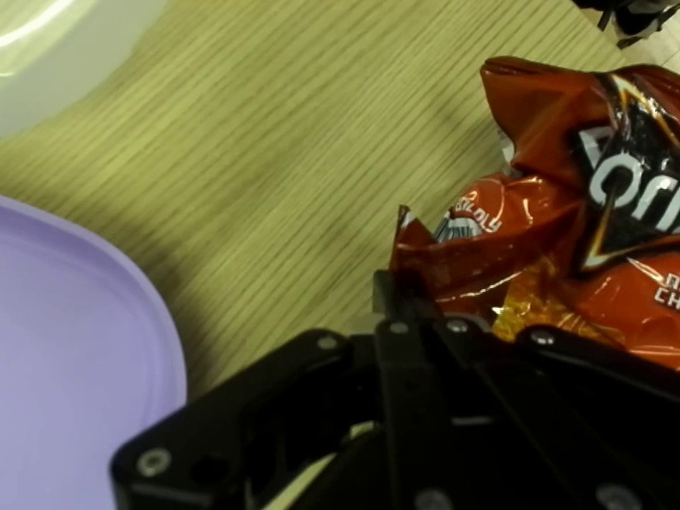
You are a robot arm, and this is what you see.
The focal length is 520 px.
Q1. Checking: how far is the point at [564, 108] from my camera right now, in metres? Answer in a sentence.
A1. The distance from the camera to the point at [564, 108] is 0.176 metres.

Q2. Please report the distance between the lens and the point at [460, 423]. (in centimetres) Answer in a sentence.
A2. Measured from the camera, the point at [460, 423] is 10.2 centimetres away.

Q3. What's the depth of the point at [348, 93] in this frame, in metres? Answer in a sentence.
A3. The camera is separated from the point at [348, 93] by 0.220 metres.

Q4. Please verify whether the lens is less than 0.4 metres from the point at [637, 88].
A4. yes

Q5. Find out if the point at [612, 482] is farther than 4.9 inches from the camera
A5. no

